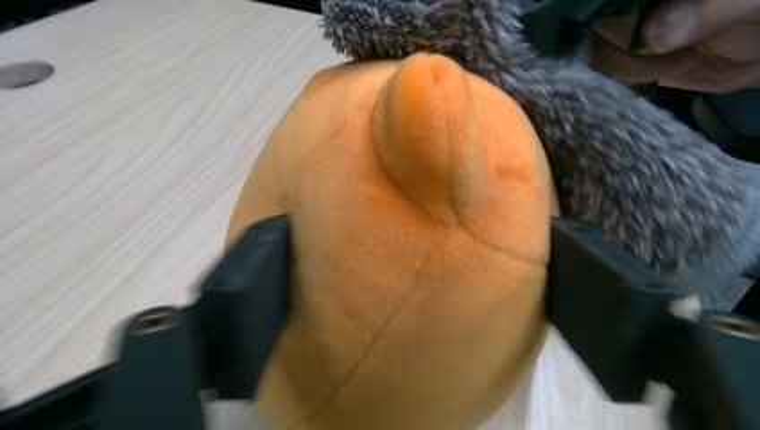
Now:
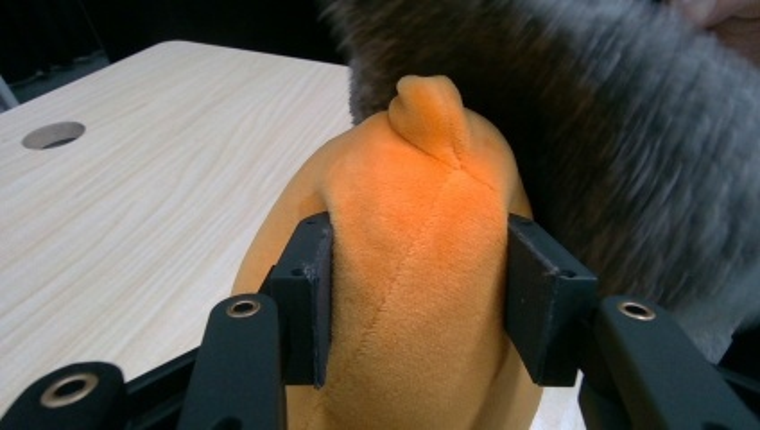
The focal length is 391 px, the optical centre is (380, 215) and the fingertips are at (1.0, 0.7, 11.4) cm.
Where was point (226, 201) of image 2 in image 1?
[214, 153]
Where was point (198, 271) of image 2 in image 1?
[182, 226]
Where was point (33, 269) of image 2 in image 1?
out of view
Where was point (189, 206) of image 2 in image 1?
[172, 157]
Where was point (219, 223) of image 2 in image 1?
[206, 175]
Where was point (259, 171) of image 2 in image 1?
[250, 123]
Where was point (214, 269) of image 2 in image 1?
[200, 224]
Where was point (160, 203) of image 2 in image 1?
[139, 152]
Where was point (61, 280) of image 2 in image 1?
[24, 231]
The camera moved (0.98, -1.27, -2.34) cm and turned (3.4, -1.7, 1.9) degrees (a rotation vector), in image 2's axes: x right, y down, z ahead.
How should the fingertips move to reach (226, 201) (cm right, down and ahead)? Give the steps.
Same point in image 1: (214, 153)
Lens distortion: small
Corrected for the turn = (214, 153) rotated by (-3.4, 1.7, -1.9) degrees = (227, 182)
Parallax in y = 182 − 201 = -19 px
Pixels from centre = 182 − 215 = -33 px
Depth = (focal length × move down − pixels from centre × move ahead) / parallax = (391 × (-1.27) − (-33) × (-2.34)) / (-19) = (-496.57 − 77.22) / (-19) = -573.79 / (-19) = 30.2 cm
Right of the camera = (x − centre x) × depth / focal length = (226 − 380) × 30.2 / 391 = -11.9 cm
Down from the camera = (y − centre y) × depth / focal length = (201 − 215) × 30.2 / 391 = -1.1 cm
Offset = (right, down, depth) − fingertips = (-11.9, -1.1, 30.2) − (1.0, 0.7, 11.4) = (-12.9, -1.8, 18.8) cm
Between the fingers? no
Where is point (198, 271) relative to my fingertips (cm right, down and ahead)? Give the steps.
Same point in image 1: (182, 226)
Lens distortion: small
Corrected for the turn = (182, 226) rotated by (-3.4, 1.7, -1.9) degrees = (196, 255)
Parallax in y = 255 − 271 = -16 px
Pixels from centre = 255 − 215 = 40 px
Depth = (focal length × move down − pixels from centre × move ahead) / parallax = (391 × (-1.27) − 40 × (-2.34)) / (-16) = (-496.57 − (-93.6)) / (-16) = -402.97 / (-16) = 25.2 cm
Right of the camera = (x − centre x) × depth / focal length = (198 − 380) × 25.2 / 391 = -11.7 cm
Down from the camera = (y − centre y) × depth / focal length = (271 − 215) × 25.2 / 391 = 3.6 cm
Offset = (right, down, depth) − fingertips = (-11.7, 3.6, 25.2) − (1.0, 0.7, 11.4) = (-12.7, 2.9, 13.8) cm
Between the fingers? no
